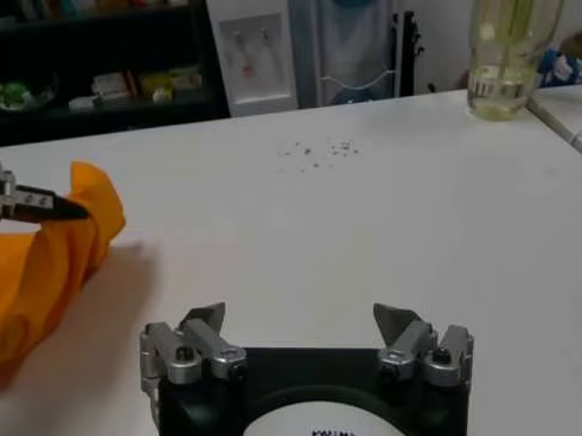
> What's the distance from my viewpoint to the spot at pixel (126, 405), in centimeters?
29.3 cm from the camera.
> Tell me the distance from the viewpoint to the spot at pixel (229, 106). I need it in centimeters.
Looks like 166.1 cm.
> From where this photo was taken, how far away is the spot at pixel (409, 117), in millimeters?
Estimated at 617 mm.
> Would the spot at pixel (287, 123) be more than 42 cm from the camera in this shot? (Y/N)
Y.
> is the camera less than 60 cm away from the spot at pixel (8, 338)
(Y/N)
Y.
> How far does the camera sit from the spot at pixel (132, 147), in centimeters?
Close to 65.1 cm.
